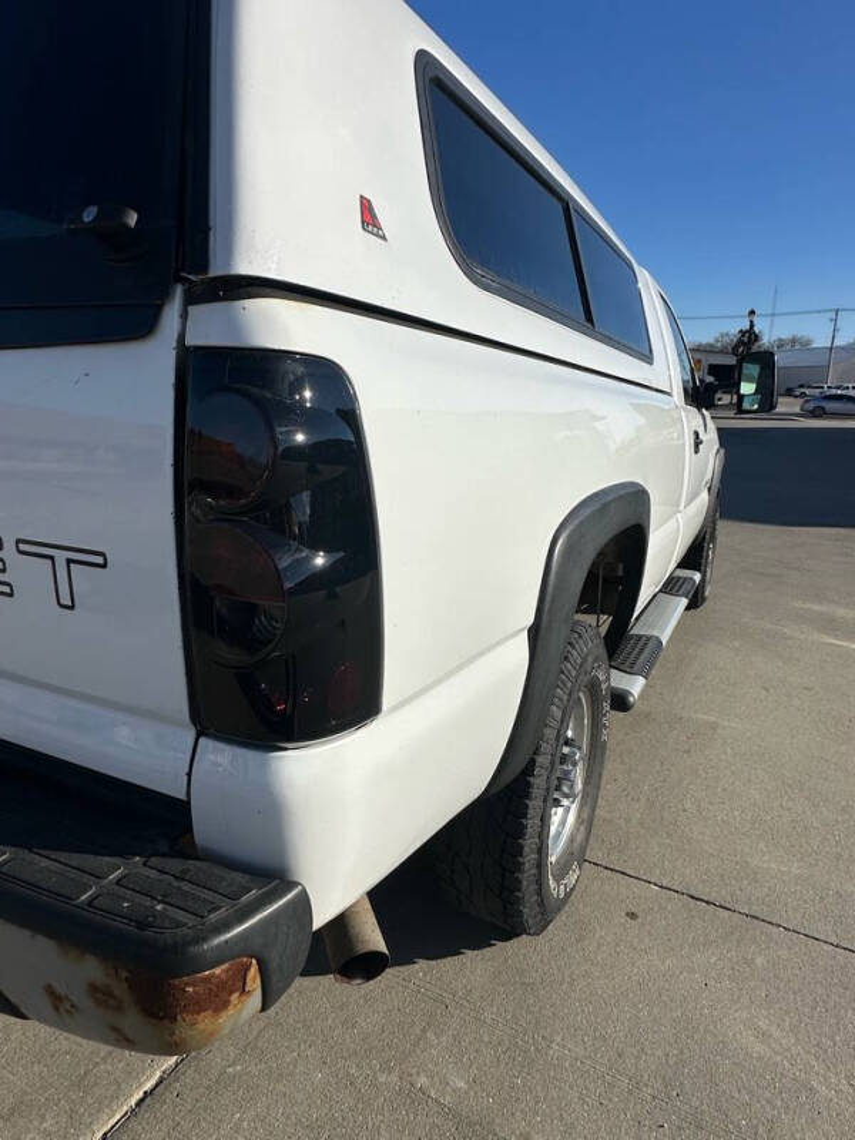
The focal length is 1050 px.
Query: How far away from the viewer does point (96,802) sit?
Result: 1.66 meters
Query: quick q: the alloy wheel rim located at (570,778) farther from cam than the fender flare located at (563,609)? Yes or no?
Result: Yes
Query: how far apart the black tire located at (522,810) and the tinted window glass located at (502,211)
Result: 1.25 meters
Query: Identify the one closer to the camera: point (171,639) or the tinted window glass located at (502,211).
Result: Point (171,639)
